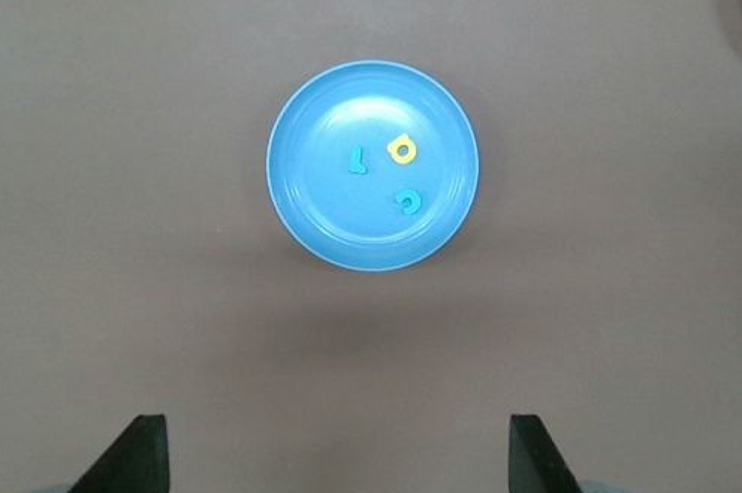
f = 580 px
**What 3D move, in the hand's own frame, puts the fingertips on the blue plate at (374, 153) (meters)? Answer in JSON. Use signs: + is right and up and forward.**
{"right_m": 0.007, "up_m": 0.080, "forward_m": 0.400}

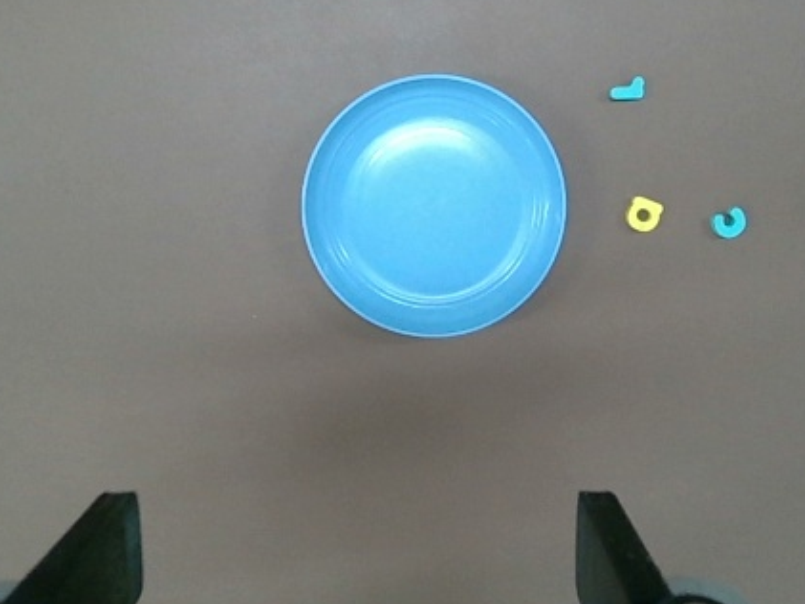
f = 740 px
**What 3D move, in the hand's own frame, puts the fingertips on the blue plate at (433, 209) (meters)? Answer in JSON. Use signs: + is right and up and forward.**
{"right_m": 0.029, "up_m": 0.041, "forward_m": 0.413}

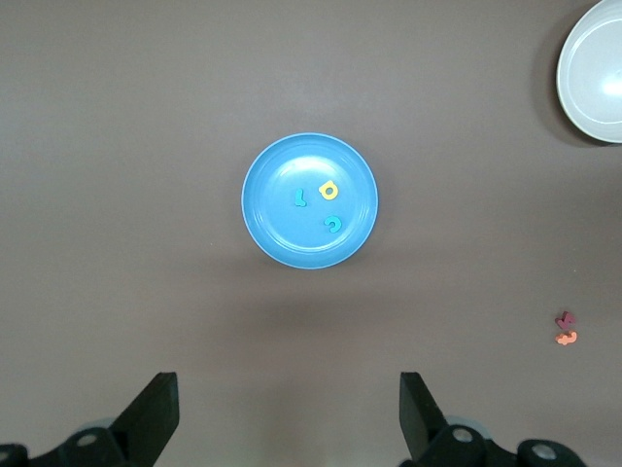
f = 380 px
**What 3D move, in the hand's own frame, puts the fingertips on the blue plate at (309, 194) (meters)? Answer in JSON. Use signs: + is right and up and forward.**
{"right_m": 0.003, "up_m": 0.092, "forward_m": 0.407}

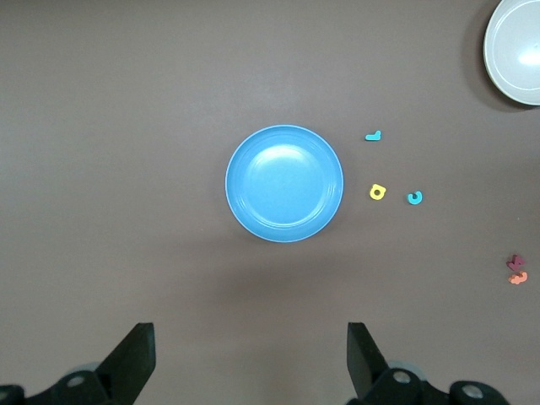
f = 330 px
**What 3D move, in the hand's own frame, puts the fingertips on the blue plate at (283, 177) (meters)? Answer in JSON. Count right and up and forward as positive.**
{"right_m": 0.029, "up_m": 0.076, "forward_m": 0.407}

